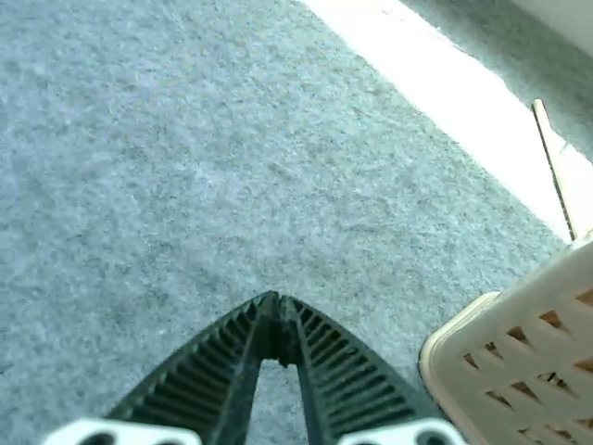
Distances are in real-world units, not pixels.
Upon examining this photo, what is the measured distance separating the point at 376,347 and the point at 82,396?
0.392 feet

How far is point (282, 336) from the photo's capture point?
0.119m

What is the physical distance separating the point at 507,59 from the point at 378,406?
0.349 m

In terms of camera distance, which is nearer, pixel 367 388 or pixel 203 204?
pixel 367 388

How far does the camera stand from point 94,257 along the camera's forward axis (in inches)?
7.20

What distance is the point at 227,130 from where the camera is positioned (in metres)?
0.238

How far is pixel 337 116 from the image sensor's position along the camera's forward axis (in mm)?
264

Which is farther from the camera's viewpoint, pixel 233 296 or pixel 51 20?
pixel 51 20

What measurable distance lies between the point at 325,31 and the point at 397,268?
19.4cm

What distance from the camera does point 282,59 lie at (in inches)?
11.10

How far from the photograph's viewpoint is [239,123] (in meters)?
0.243

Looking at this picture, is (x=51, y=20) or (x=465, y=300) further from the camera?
(x=51, y=20)

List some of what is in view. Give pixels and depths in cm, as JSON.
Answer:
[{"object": "grey worktop", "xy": [140, 139], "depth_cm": 22.2}]

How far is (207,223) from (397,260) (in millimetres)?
99

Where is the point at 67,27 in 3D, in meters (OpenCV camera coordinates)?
(-0.147, -0.119, 0.255)

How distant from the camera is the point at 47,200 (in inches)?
7.59

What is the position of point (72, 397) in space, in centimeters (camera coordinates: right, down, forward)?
(-8.6, 6.4, 15.4)

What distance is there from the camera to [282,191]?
22.4cm
